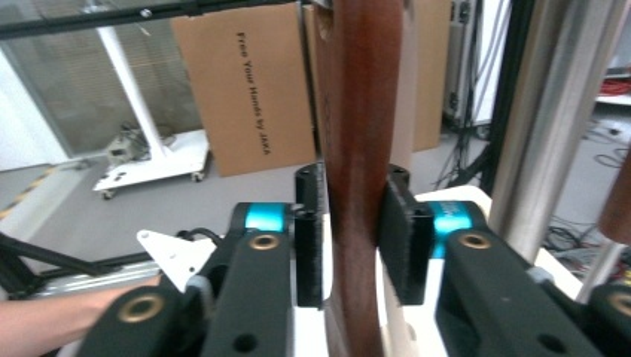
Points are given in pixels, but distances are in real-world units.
### Can you estimate how far pixel [104, 76] is from pixel [284, 149]?
1.47 m.

### In three-dimensional space, how far apart are pixel [179, 82] and pixel [438, 150]?
1.94 m.

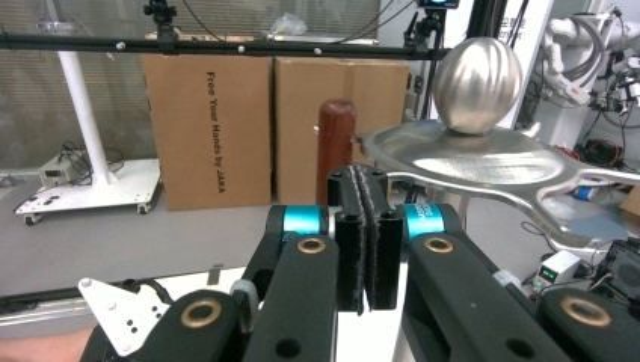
### Can you estimate how far pixel [240, 59] is from pixel [272, 44]?
0.70 m.

### In three-dimensional space, how far apart are pixel [198, 177] and pixel [98, 91]?
1.08 m.

